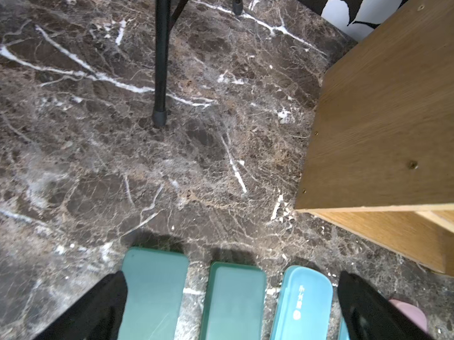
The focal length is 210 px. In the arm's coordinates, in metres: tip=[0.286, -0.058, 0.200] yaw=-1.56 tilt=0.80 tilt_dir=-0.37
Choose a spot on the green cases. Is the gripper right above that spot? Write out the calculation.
Green cases: at (151, 301)
Going straight down, the gripper lands at: (184, 245)
Gap right in the image ≈ -0.034 m
Gap up in the image ≈ -0.048 m
Image right, in the arm's axes = (cos(yaw), sin(yaw)) = (cos(-1.56), sin(-1.56)) = (0.011, -1.000)
Image up, in the arm's axes = (-sin(yaw), cos(yaw)) = (1.000, 0.011)
Move = gap right * image right + gap up * image up = -0.034 * (0.011, -1.000) + (-0.048) * (1.000, 0.011) = (-0.048, 0.033) m
New position = tip + move = (0.286, -0.058) + (-0.048, 0.033) = (0.238, -0.025) m
Length of the move = sqrt((-0.048)^2 + 0.033^2) = 0.058 m
Lined up (within 0.02 m)? 0.058 >= 0.02, so no
